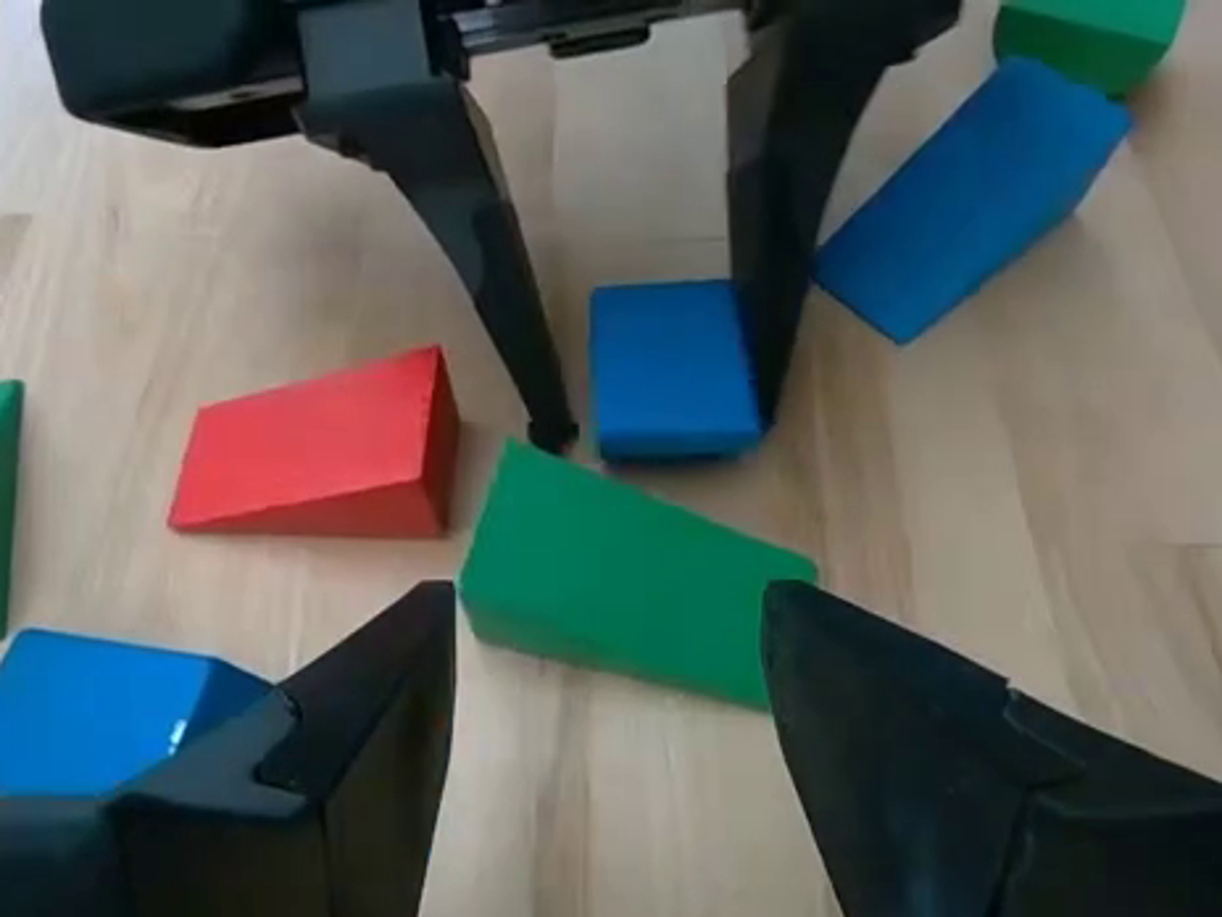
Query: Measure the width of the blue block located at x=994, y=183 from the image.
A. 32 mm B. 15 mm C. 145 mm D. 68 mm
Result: A
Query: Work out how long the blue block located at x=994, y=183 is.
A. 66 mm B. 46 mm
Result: A
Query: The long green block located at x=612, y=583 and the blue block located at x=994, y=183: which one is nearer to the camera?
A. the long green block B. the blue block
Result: A
